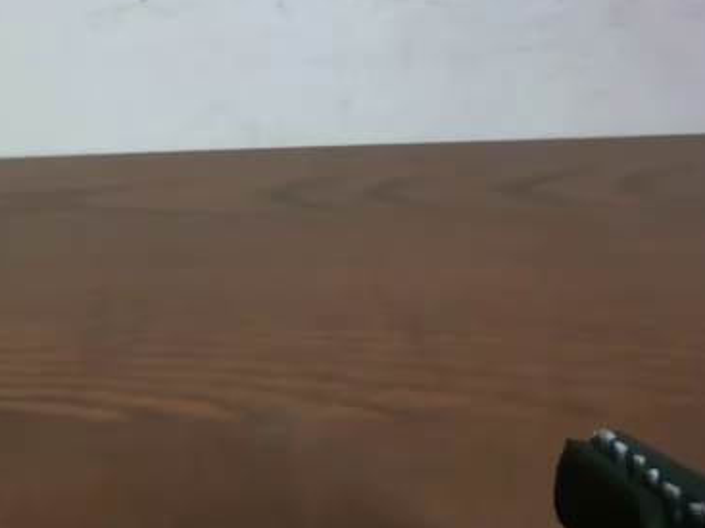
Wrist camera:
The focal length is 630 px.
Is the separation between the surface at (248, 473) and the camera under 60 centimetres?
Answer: yes
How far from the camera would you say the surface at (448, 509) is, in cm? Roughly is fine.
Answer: It's roughly 28 centimetres from the lens.
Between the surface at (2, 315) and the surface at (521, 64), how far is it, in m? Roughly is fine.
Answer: Looks like 0.49 metres.
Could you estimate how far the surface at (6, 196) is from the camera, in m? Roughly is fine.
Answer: The camera is 0.53 metres from the surface at (6, 196).
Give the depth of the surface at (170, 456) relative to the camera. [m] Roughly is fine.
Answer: It's 0.30 metres away.
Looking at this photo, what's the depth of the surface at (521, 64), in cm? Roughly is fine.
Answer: Looks like 59 centimetres.
